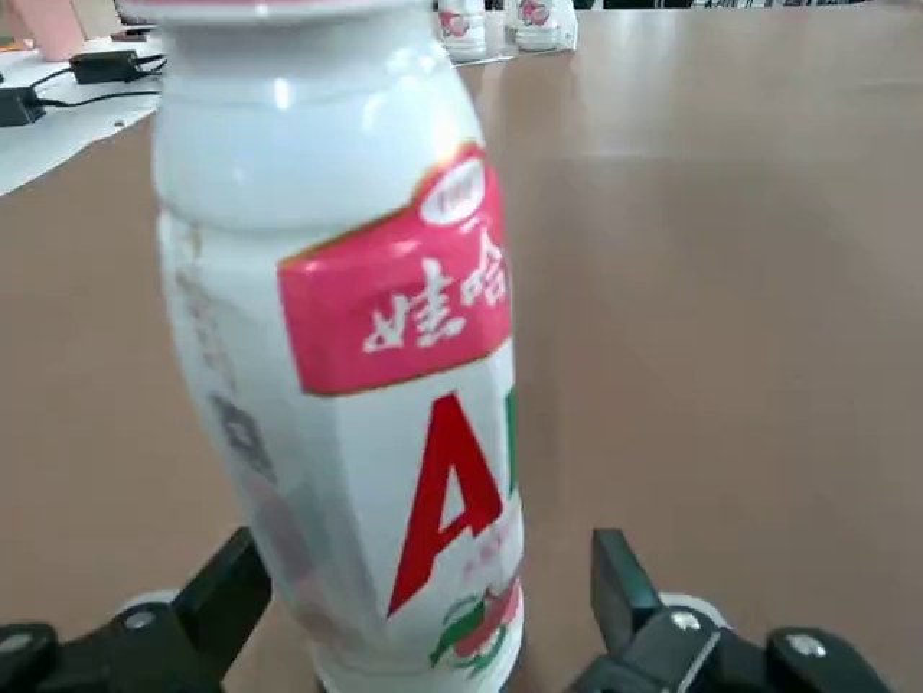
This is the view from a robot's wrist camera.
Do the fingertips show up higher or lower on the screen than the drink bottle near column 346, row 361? Lower.
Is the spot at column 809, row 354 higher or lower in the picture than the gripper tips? Higher.
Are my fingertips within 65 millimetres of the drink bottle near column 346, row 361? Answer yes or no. No.
